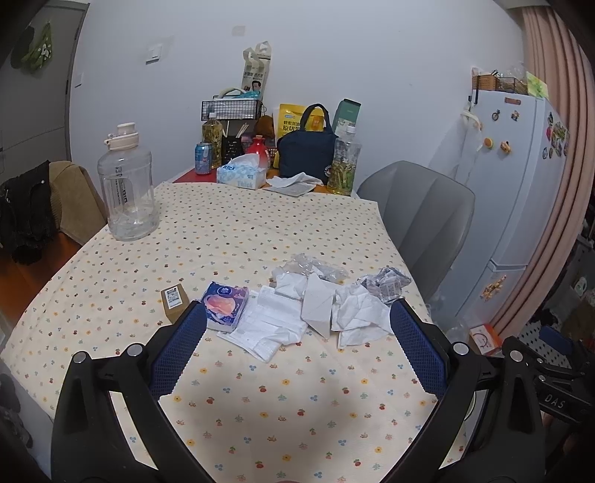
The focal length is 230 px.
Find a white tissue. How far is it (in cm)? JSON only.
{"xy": [269, 322], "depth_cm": 26.8}
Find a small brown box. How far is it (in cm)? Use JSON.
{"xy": [174, 297], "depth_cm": 24.8}
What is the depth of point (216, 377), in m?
0.197
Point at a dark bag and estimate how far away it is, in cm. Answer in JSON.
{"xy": [306, 151], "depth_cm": 75.1}
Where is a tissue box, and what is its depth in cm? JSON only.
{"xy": [234, 175], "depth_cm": 65.1}
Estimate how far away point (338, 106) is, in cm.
95.8
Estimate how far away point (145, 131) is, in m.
0.958
